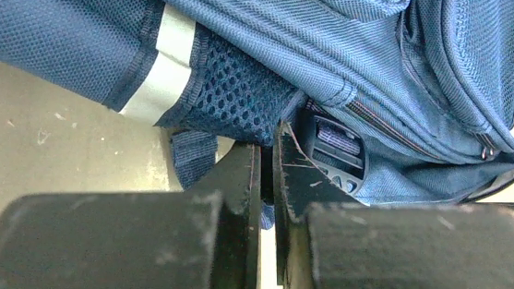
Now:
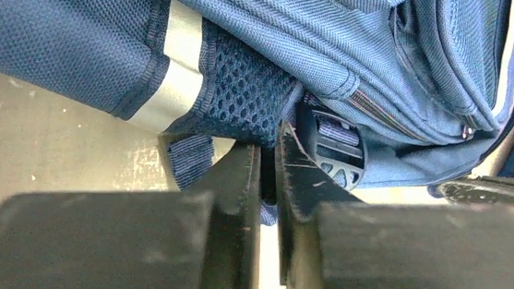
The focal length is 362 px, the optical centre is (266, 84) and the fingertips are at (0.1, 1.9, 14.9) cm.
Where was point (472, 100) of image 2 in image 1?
[485, 117]
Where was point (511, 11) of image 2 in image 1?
out of view
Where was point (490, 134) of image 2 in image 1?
[512, 156]
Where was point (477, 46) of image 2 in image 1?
[490, 61]
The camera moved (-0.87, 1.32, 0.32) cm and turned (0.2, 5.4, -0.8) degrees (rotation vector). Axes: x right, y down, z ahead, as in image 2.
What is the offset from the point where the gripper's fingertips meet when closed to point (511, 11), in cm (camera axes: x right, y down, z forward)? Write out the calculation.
In image 1: out of view, so can't triangulate
Depth by eye ≈ 19.9 cm
Right of the camera ≈ 13.7 cm
Down from the camera ≈ -4.1 cm
From the fingertips = (right, down, depth) - fingertips = (13.7, -4.1, 19.9) - (0.1, 1.9, 14.9) = (13.6, -6.0, 5.0) cm
Between the fingers? no
